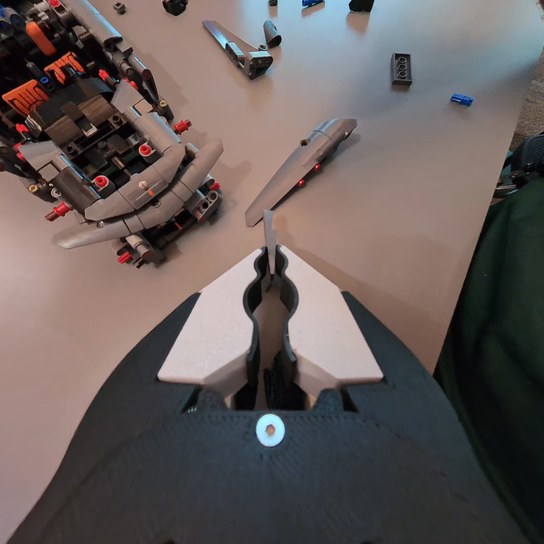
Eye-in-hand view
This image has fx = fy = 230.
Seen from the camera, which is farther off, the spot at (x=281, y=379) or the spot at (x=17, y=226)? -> The spot at (x=17, y=226) sits farther back.
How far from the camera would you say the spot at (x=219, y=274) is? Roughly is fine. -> 16cm, roughly.
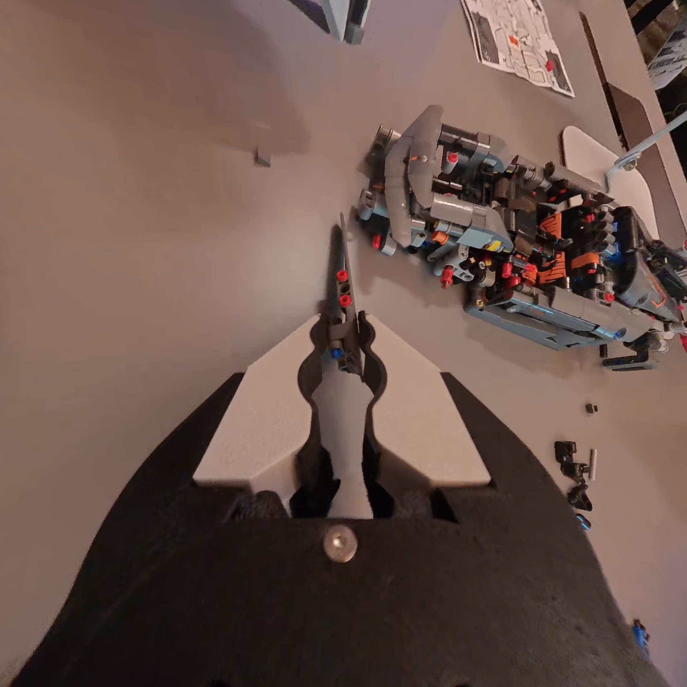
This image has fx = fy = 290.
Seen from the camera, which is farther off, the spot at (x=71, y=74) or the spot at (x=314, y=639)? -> The spot at (x=71, y=74) sits farther back.
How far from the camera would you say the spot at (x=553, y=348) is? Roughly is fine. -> 24cm, roughly.
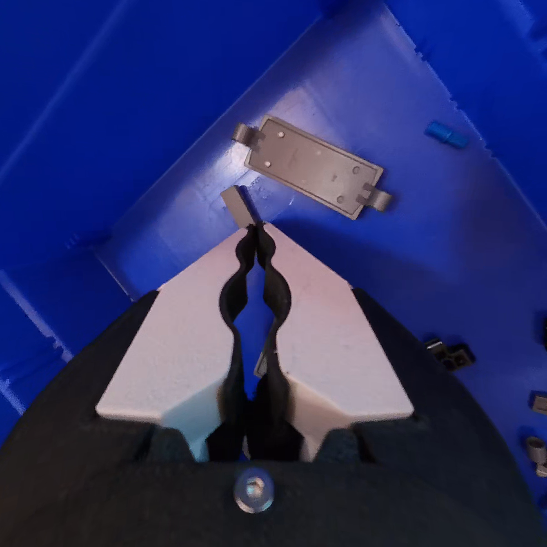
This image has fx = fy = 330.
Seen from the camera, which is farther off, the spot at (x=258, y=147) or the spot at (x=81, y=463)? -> The spot at (x=258, y=147) sits farther back.
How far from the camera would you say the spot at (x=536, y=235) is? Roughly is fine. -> 14cm, roughly.
